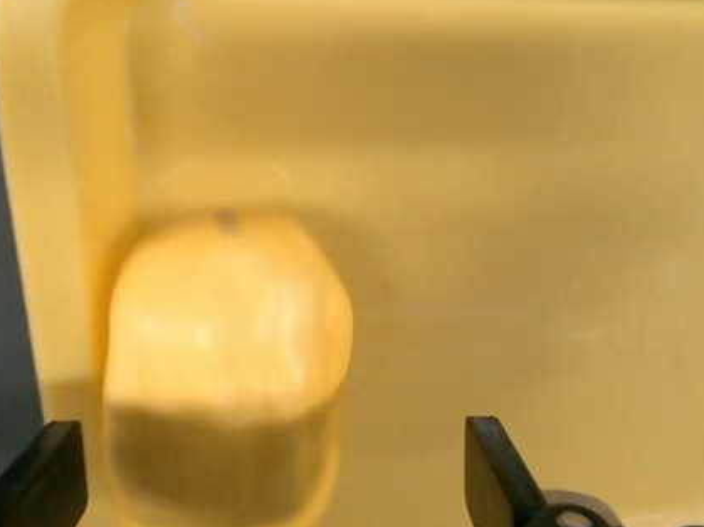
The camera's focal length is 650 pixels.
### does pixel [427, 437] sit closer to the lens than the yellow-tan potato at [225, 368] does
Nope.

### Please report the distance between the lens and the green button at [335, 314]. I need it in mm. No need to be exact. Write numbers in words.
Not found.

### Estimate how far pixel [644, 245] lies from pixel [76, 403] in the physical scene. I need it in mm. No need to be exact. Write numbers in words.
One hundred eighty millimetres.

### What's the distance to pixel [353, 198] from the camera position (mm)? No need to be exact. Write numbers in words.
One hundred eighty-eight millimetres.

